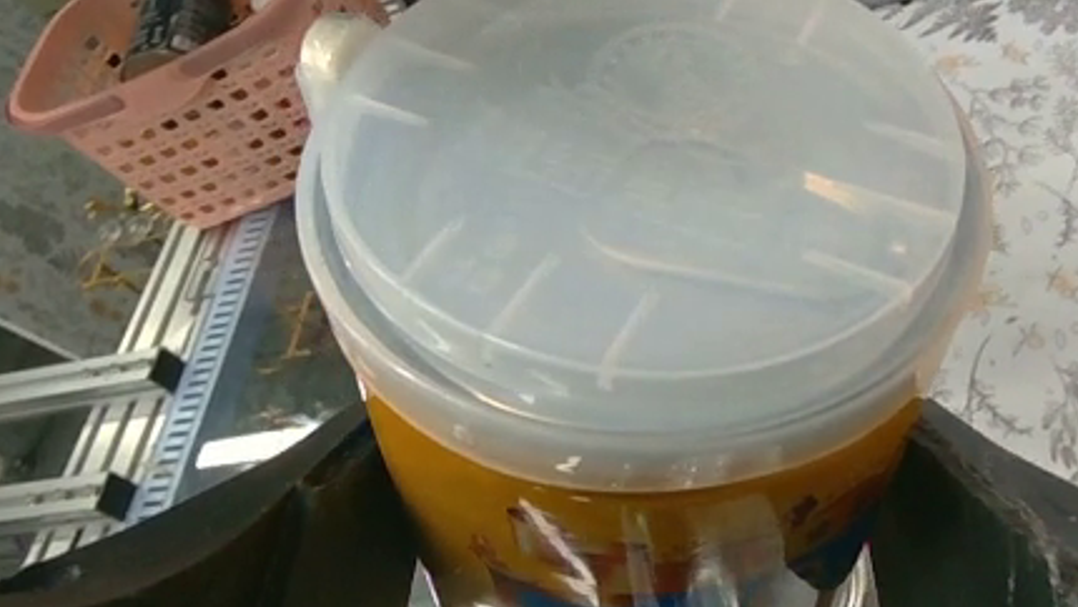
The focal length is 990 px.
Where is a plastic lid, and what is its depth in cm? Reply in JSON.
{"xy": [645, 186], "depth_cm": 8.5}
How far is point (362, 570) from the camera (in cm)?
11.0
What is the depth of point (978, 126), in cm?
63.1
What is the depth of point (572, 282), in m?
0.079
